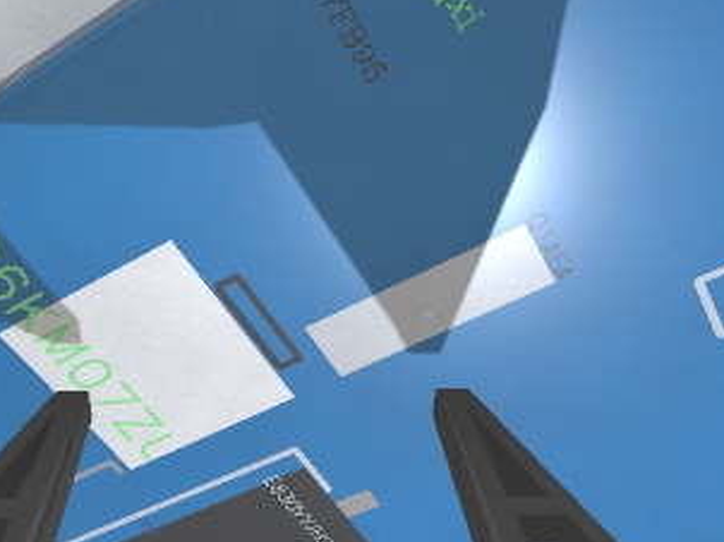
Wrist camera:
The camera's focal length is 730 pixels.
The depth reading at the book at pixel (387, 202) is 11.1 cm.
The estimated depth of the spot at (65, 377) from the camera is 12.5 cm.
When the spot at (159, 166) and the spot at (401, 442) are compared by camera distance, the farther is the spot at (401, 442).
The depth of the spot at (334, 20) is 9.5 cm.
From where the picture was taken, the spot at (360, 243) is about 11.5 cm away.
